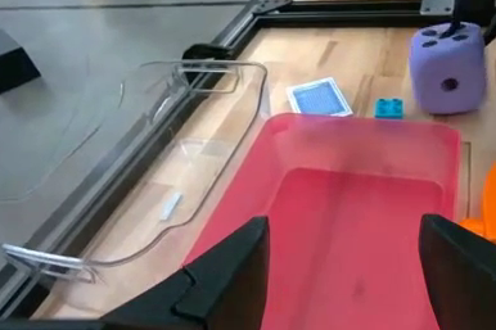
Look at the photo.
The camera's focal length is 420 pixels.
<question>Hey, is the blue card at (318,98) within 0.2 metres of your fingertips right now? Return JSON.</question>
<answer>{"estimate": false}</answer>
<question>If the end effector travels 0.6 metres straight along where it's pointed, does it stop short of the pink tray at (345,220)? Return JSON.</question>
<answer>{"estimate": false}</answer>
